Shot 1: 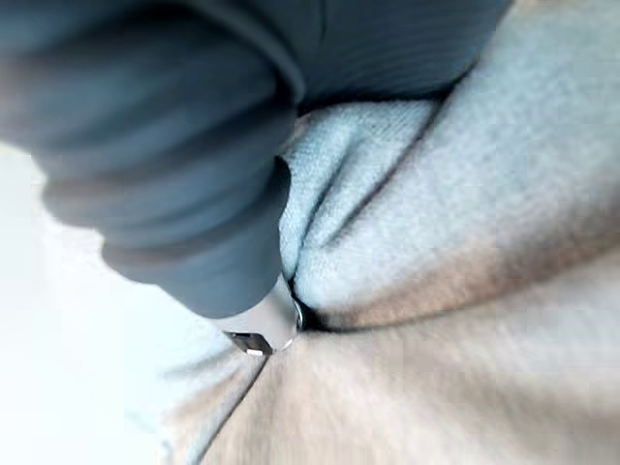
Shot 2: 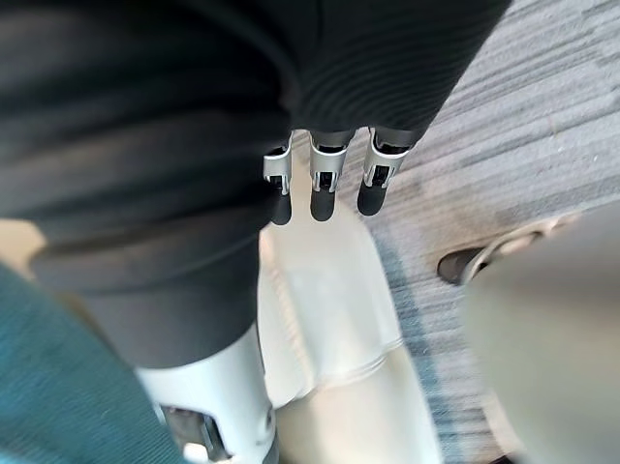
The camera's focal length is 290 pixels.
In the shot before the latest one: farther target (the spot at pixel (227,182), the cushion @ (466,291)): The cushion @ (466,291).
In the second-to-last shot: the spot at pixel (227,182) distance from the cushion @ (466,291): 7.6 cm.
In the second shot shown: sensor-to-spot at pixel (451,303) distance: 52.0 cm.
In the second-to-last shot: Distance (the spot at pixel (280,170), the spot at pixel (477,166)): 6.0 cm.
